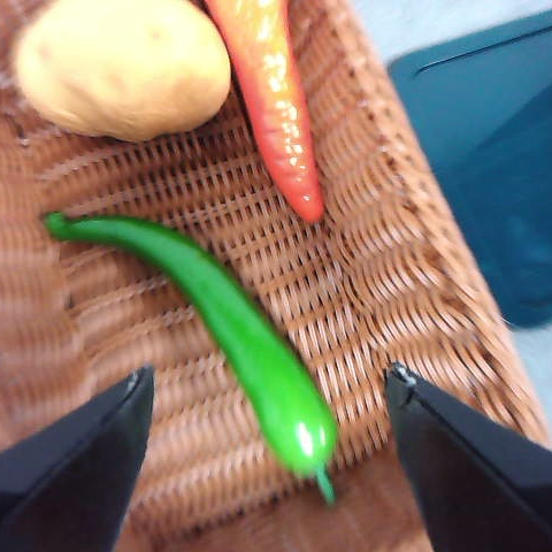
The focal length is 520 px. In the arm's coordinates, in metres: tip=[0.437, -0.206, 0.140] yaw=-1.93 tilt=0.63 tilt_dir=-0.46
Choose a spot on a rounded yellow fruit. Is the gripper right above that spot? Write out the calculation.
Rounded yellow fruit: at (120, 68)
Going straight down, the gripper lands at: (258, 396)
Error right in the image ≈ -0.058 m
Error up in the image ≈ 0.132 m
Image right, in the arm's axes = (cos(yaw), sin(yaw)) = (cos(-1.93), sin(-1.93)) = (-0.352, -0.936)
Image up, in the arm's axes = (-sin(yaw), cos(yaw)) = (0.936, -0.352)
Move = error right · image right + error up · image up = -0.058 · (-0.352, -0.936) + 0.132 · (0.936, -0.352) = (0.144, 0.008) m
Target = tip + move = (0.437, -0.206) + (0.144, 0.008) = (0.581, -0.198) m
Distance to move = √(0.144² + 0.008²) = 0.144 m
Lined up (within 0.02 m)? 0.144 ≥ 0.02, so no
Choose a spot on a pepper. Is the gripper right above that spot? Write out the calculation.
Pepper: at (240, 327)
Going straight down, the gripper lands at: (258, 396)
Error right in the image ≈ -0.008 m
Error up in the image ≈ 0.029 m
Image right, in the arm's axes = (cos(yaw), sin(yaw)) = (cos(-1.93), sin(-1.93)) = (-0.352, -0.936)
Image up, in the arm's axes = (-sin(yaw), cos(yaw)) = (0.936, -0.352)
Move = error right · image right + error up · image up = -0.008 · (-0.352, -0.936) + 0.029 · (0.936, -0.352) = (0.030, -0.003) m
Target = tip + move = (0.437, -0.206) + (0.030, -0.003) = (0.467, -0.209) m
Distance to move = √(0.030² + (-0.003)²) = 0.030 m
Lined up (within 0.02 m)? 0.030 ≥ 0.02, so no
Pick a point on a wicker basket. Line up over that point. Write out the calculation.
Wicker basket: at (391, 288)
Going straight down, the gripper lands at: (258, 396)
Error right in the image ≈ 0.060 m
Error up in the image ≈ 0.048 m
Image right, in the arm's axes = (cos(yaw), sin(yaw)) = (cos(-1.93), sin(-1.93)) = (-0.352, -0.936)
Image up, in the arm's axes = (-sin(yaw), cos(yaw)) = (0.936, -0.352)
Move = error right · image right + error up · image up = 0.060 · (-0.352, -0.936) + 0.048 · (0.936, -0.352) = (0.024, -0.073) m
Target = tip + move = (0.437, -0.206) + (0.024, -0.073) = (0.461, -0.279) m
Distance to move = √(0.024² + (-0.073)²) = 0.077 m
Lined up before moving (within 0.02 m)? 0.077 ≥ 0.02, so no
